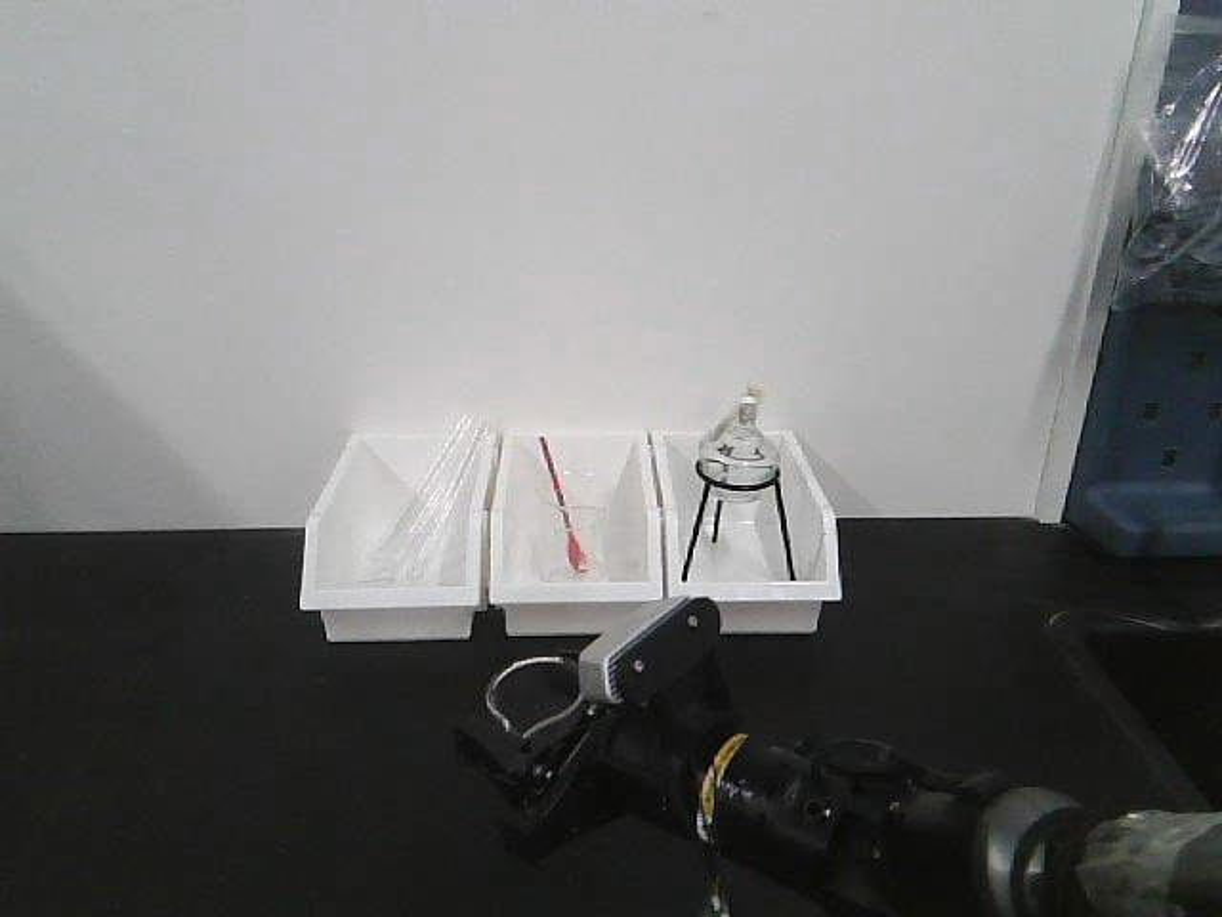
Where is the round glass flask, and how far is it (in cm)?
(739, 461), 91.5 cm
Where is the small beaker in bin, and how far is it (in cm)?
(590, 526), 99.3 cm
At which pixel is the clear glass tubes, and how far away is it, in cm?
(422, 556), 96.6 cm
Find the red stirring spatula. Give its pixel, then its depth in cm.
(579, 560), 95.4 cm
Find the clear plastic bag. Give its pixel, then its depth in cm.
(1173, 243), 85.9 cm
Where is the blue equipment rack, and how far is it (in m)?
(1154, 490), 1.028 m
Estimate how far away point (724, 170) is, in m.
0.910
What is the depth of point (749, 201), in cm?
92.2
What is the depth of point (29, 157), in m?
0.878
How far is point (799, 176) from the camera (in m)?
0.915
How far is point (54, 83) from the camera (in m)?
0.852
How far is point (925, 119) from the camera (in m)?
0.901
